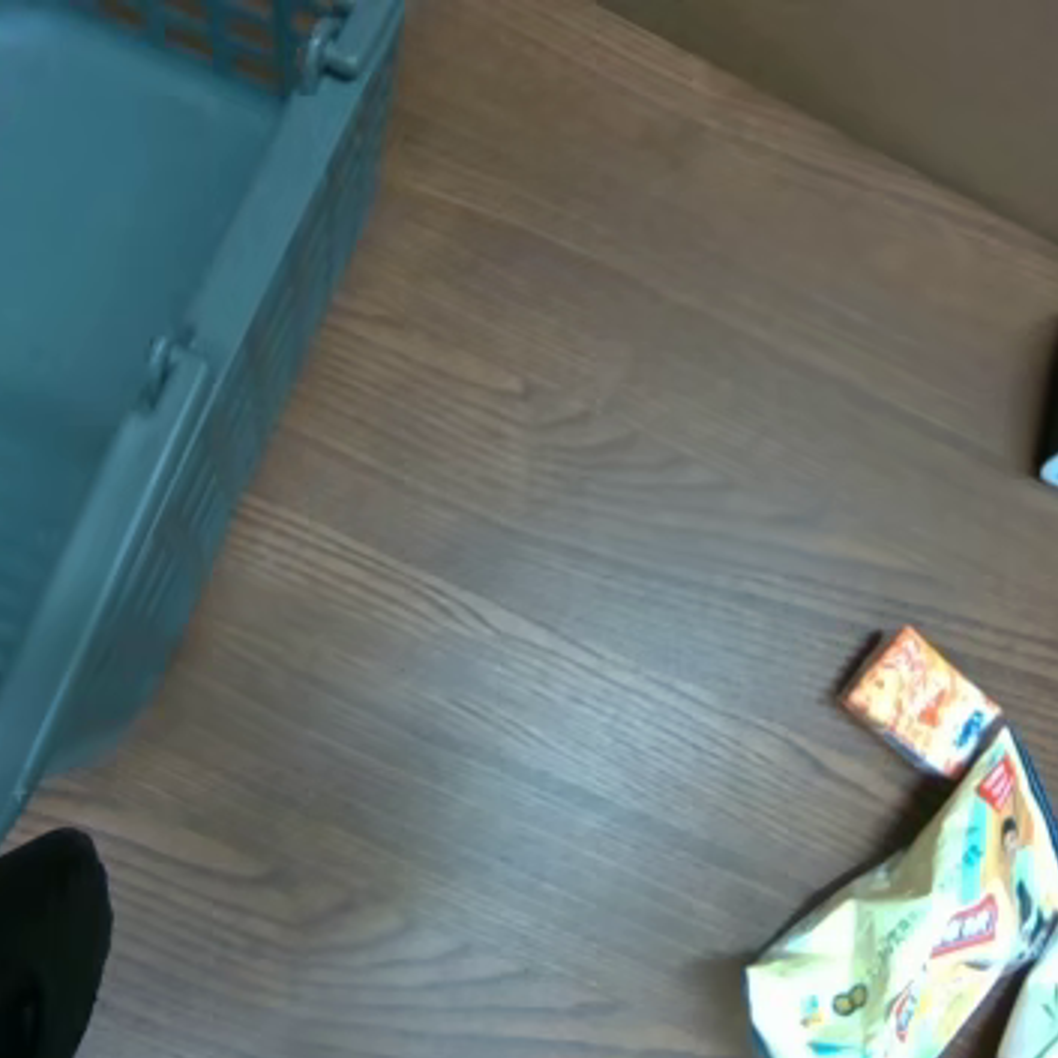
the orange packet at pixel (912, 699), width
Measure in metres. Number only.
0.075

Determine the distance from the orange packet at pixel (912, 699) to the yellow snack packet at pixel (879, 972). Measure in metres. Number only.
0.140

Tell me the distance from the camera to the basket at pixel (1, 208). Measure in metres. Number only.
0.483

